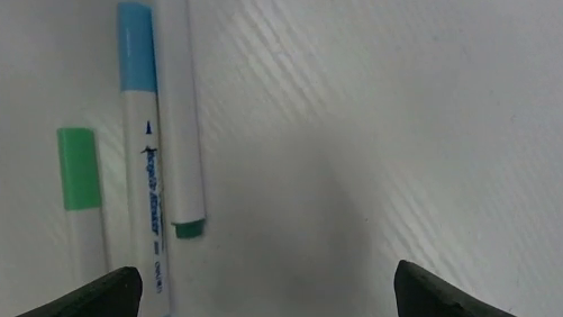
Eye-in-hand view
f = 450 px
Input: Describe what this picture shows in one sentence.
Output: Three white-bodied markers with blue or green coloured parts lie on a pale surface, with the dark tips of a gripper at the bottom edge.
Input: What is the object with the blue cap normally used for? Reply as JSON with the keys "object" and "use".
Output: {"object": "marker pen", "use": "writing or drawing"}
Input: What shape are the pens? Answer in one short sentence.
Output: They are long, thin cylinders.
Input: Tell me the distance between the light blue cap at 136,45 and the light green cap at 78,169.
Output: approx. 5.0 centimetres
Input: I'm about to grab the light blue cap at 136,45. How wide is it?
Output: approx. 1.2 centimetres
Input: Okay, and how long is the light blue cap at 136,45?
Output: approx. 3.1 centimetres
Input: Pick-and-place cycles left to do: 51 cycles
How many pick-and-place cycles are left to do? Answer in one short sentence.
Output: There are 51 cycles left to do.
